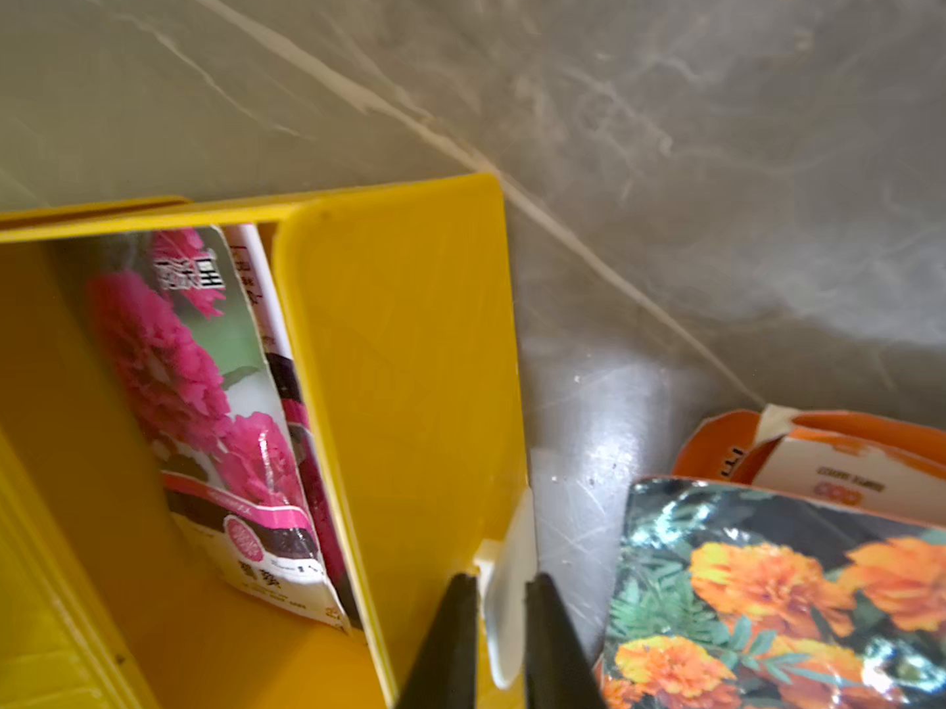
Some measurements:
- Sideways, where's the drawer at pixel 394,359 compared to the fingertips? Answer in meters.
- Left by 0.016 metres.
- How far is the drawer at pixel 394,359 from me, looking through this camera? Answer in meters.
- ~0.077 metres.
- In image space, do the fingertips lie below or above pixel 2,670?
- Above.
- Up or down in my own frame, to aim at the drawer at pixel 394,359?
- Up.
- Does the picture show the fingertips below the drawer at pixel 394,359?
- Yes.
